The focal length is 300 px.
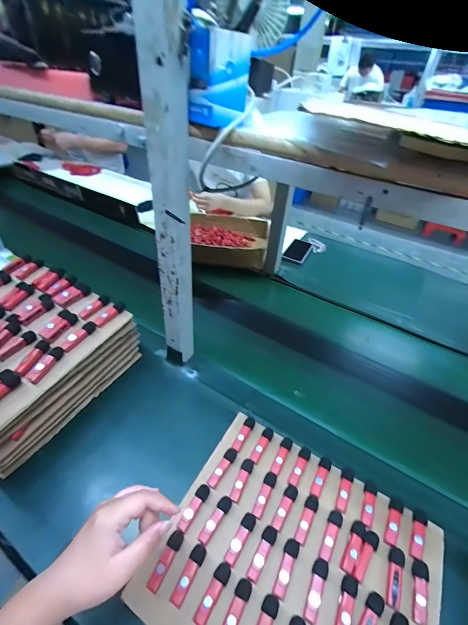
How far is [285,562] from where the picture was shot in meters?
0.40

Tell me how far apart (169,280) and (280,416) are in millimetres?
329

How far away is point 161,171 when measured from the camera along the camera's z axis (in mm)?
399

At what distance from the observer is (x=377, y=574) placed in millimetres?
396

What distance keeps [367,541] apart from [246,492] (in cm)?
18.0

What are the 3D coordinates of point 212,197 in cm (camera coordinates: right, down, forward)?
(-8.3, -45.6, 118.1)

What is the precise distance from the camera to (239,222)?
1130 millimetres

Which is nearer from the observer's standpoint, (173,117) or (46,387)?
(173,117)

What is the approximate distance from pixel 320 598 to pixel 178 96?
0.64 meters

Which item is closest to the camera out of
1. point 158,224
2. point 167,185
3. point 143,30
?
point 143,30

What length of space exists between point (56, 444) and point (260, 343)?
1.601ft

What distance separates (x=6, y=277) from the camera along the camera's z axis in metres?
0.64

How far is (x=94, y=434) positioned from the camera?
0.55 m

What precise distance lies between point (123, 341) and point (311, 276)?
672 mm

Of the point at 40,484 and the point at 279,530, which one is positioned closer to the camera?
the point at 279,530

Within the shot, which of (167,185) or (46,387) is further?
(46,387)

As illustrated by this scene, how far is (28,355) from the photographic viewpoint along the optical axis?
495 mm

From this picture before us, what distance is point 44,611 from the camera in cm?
26.6

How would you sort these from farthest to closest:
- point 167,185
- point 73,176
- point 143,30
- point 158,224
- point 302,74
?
point 73,176
point 302,74
point 158,224
point 167,185
point 143,30

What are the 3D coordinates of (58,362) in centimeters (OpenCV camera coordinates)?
(-29.5, 8.3, 50.1)

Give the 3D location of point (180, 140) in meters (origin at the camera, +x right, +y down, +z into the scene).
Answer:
(-0.069, -0.221, 0.384)

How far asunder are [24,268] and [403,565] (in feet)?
2.85

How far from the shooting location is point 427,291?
3.335 feet
